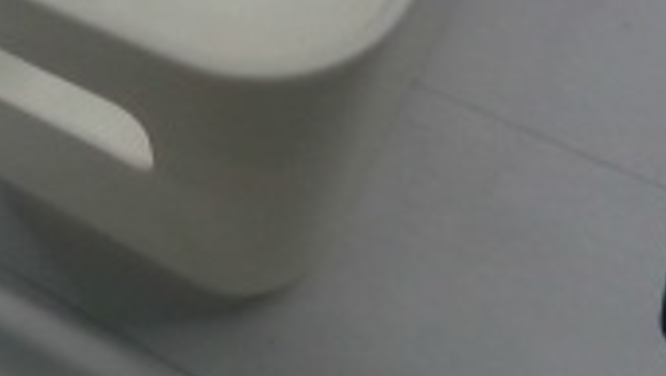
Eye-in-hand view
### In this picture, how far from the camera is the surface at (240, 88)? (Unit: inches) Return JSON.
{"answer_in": 4.2}

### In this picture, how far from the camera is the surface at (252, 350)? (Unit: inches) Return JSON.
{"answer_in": 7.5}

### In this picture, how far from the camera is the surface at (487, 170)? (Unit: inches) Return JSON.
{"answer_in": 8.7}

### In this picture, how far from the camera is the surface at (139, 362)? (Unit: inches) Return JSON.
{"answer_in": 7.3}

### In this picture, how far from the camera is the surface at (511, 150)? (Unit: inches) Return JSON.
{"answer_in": 8.8}

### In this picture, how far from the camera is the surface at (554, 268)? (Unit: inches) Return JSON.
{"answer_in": 8.3}

